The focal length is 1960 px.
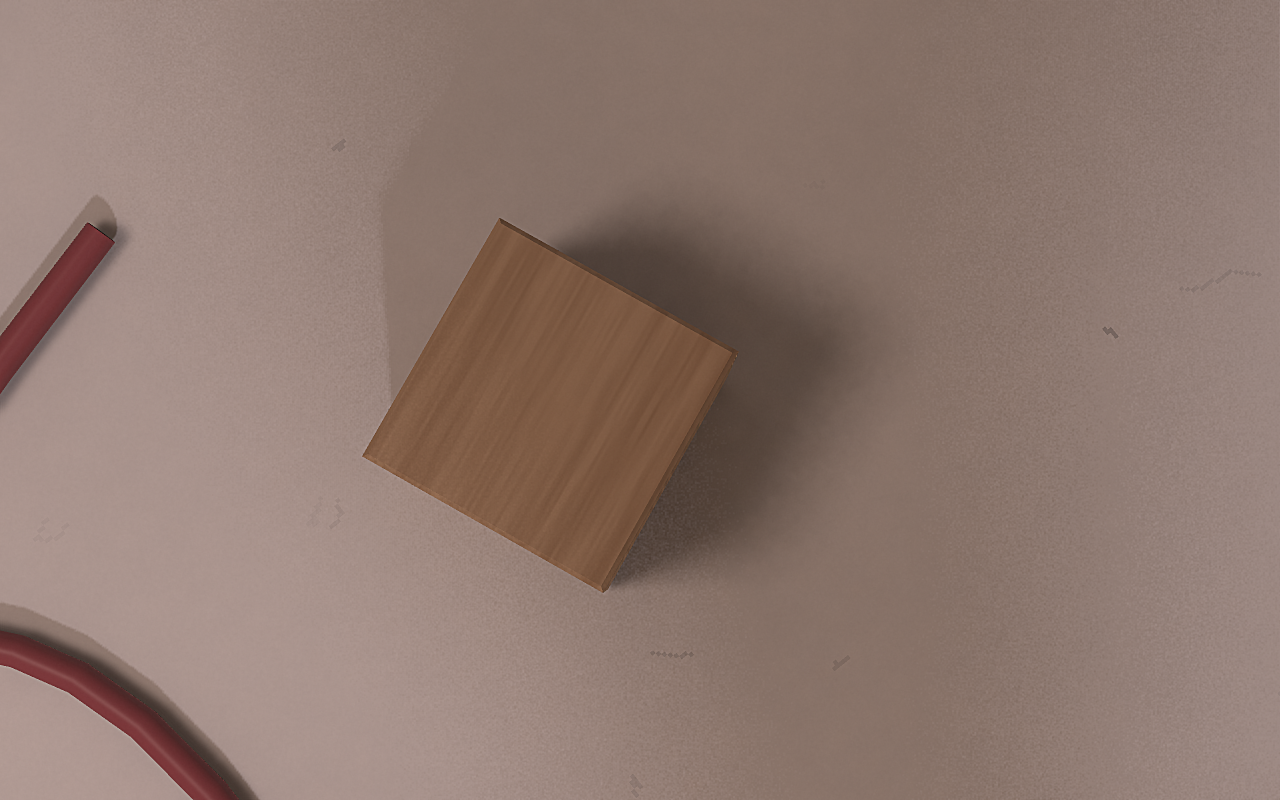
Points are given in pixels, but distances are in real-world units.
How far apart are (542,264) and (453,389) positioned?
2.1 centimetres

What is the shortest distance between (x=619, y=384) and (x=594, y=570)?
0.083 feet

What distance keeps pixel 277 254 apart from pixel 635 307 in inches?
2.70

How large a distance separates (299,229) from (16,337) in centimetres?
4.6

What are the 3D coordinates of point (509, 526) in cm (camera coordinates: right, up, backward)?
(-1.8, -1.7, -26.3)

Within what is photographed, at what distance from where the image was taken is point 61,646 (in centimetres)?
29.9

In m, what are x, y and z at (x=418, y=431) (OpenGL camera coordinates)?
(-0.030, -0.004, -0.264)

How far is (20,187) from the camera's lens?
305mm

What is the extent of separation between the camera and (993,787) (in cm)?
29.7

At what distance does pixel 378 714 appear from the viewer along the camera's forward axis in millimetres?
298

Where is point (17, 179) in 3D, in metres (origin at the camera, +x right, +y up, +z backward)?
(-0.097, 0.034, -0.305)

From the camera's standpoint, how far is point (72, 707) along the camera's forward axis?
29.8cm

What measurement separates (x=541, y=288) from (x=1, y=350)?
90 millimetres

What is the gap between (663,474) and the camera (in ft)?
0.86

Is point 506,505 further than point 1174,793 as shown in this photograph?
No

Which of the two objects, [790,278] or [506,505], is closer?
[506,505]

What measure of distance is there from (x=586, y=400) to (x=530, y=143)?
2.29 inches

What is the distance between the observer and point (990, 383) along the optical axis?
0.30 m

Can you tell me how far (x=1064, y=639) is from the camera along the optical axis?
0.30m

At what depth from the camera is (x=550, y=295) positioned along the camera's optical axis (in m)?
0.27
